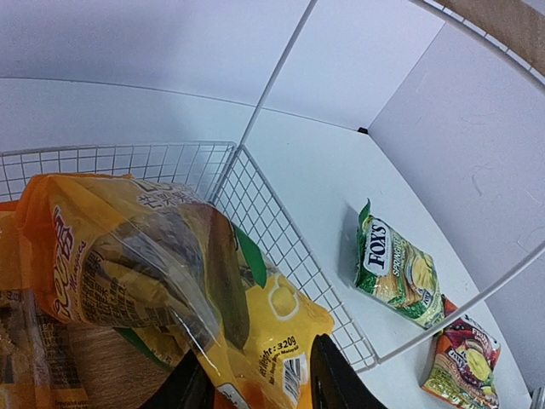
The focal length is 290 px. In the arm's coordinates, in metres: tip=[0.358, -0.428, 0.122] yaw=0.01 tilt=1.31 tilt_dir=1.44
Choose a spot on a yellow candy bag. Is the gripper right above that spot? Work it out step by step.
Yellow candy bag: at (170, 273)
Going straight down, the gripper lands at: (184, 391)
Error right in the image ≈ -0.038 m
Error up in the image ≈ 0.018 m
Image right, in the arm's axes = (cos(yaw), sin(yaw)) = (cos(0.01), sin(0.01)) = (1.000, 0.010)
Image up, in the arm's axes = (-sin(yaw), cos(yaw)) = (-0.010, 1.000)
Move = error right × image right + error up × image up = -0.038 × (1.000, 0.010) + 0.018 × (-0.010, 1.000) = (-0.038, 0.018) m
New position = tip + move = (0.358, -0.428) + (-0.038, 0.018) = (0.320, -0.410) m
Length of the move = √((-0.038)² + 0.018²) = 0.042 m
Lined up (within 0.02 m)? 0.042 ≥ 0.02, so no
